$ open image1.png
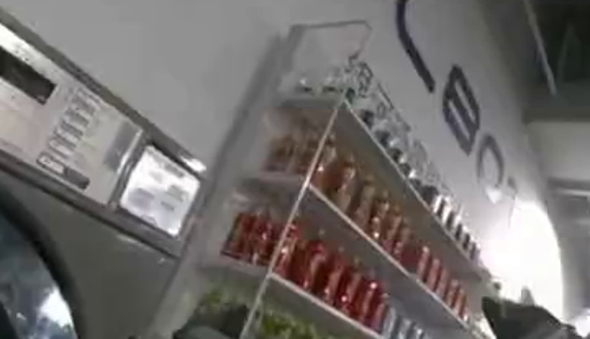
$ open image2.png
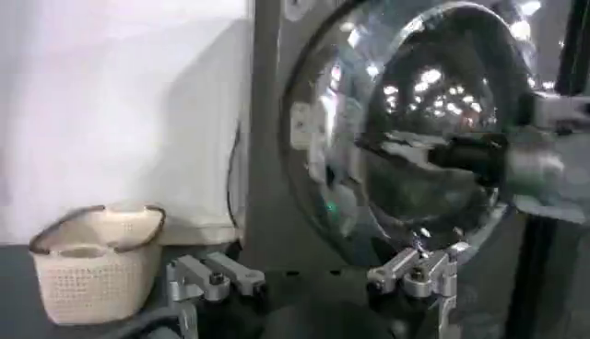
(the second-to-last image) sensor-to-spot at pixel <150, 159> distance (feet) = 2.4
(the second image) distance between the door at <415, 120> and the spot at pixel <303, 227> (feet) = 1.0
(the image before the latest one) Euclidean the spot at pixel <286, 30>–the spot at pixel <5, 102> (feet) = 5.8
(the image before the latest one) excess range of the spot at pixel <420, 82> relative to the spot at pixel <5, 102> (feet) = 8.8
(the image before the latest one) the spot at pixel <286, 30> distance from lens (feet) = 7.5
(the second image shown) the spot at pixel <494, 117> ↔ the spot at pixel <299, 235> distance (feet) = 1.6
